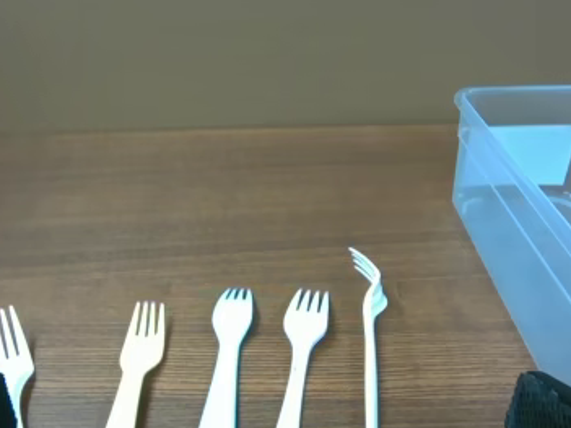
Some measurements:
> Which one is deeper in the image, the point at (256, 202) or the point at (90, 352)? Return JSON.
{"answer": "point at (256, 202)"}
> how far away is the point at (540, 41) from the camera in this shot
Report lengths in centimeters. Return JSON.
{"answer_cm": 57.9}
> Which is nearer to the camera, would you say: the point at (285, 61) or the point at (252, 293)? Return JSON.
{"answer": "point at (252, 293)"}
> Please report the distance between the lens and the point at (233, 401). Report lengths in centimeters. Return JSON.
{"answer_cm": 29.5}
> How far is the point at (441, 266) from where the picture was taken, in centimeters? Return JSON.
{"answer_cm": 40.1}
